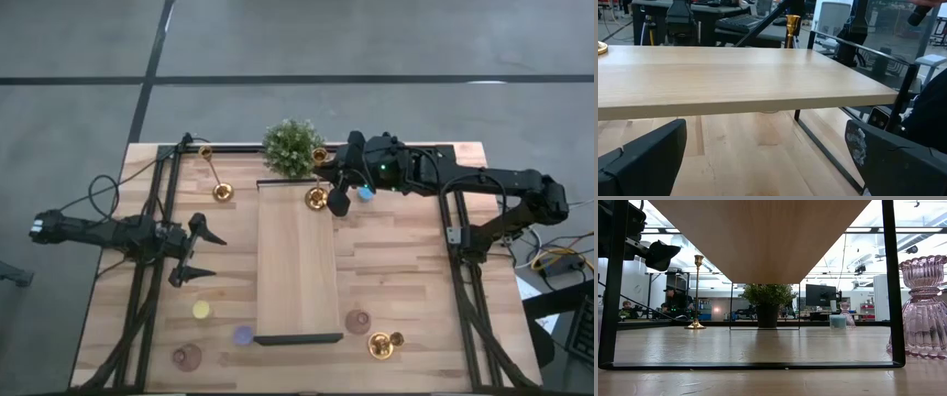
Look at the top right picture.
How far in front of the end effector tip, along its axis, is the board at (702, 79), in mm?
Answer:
130 mm
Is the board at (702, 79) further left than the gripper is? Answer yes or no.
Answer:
Yes
